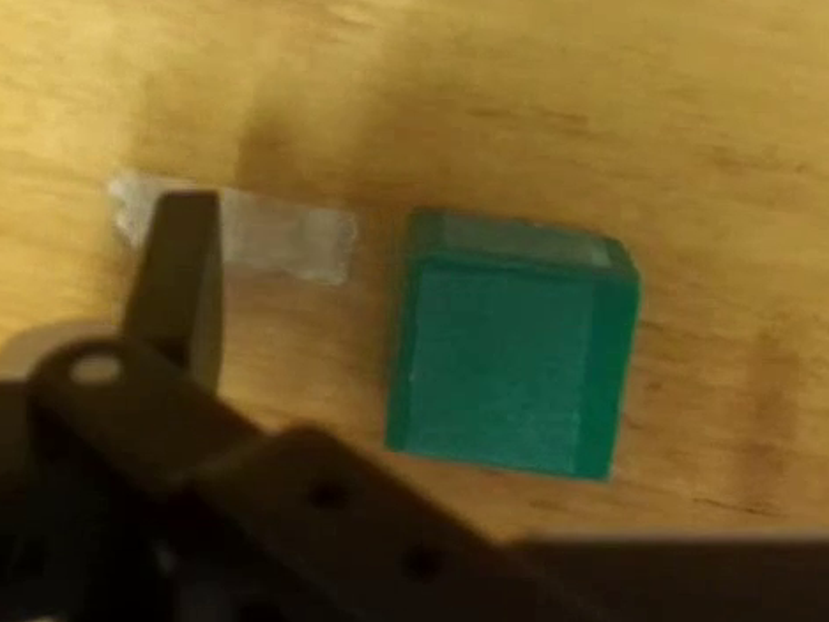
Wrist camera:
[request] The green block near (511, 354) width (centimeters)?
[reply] About 3.4 centimeters
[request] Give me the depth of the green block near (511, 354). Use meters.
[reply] About 0.186 meters
